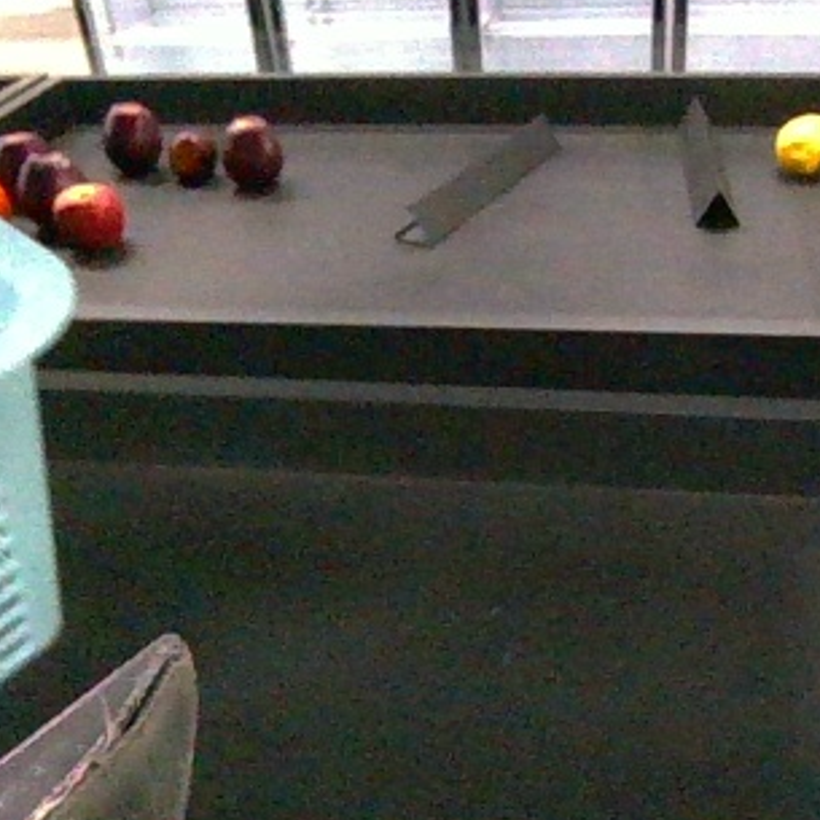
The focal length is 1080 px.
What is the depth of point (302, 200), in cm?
130.4
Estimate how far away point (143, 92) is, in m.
1.561
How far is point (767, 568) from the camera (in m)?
0.734
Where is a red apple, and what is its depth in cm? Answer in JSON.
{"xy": [90, 216], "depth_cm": 115.0}
